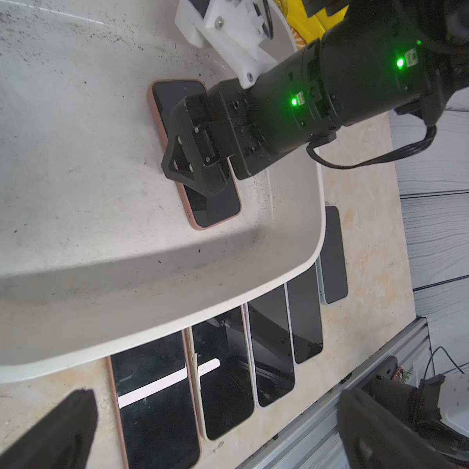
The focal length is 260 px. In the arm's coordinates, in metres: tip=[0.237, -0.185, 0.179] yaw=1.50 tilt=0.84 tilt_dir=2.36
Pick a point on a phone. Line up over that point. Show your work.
Phone: pixel (210, 206)
Spot straight below the gripper: (125, 345)
Gap right in the image ≈ 0.109 m
Gap up in the image ≈ 0.112 m
Image right, in the arm's axes = (cos(yaw), sin(yaw)) = (cos(1.50), sin(1.50)) = (0.071, 0.997)
Image up, in the arm's axes = (-sin(yaw), cos(yaw)) = (-0.997, 0.071)
Move = gap right * image right + gap up * image up = 0.109 * (0.071, 0.997) + 0.112 * (-0.997, 0.071) = (-0.104, 0.117) m
Target = tip + move = (0.237, -0.185) + (-0.104, 0.117) = (0.133, -0.068) m
Length of the move = sqrt((-0.104)^2 + 0.117^2) = 0.157 m
Already lined up (within 0.02 m)? 0.157 >= 0.02, so no
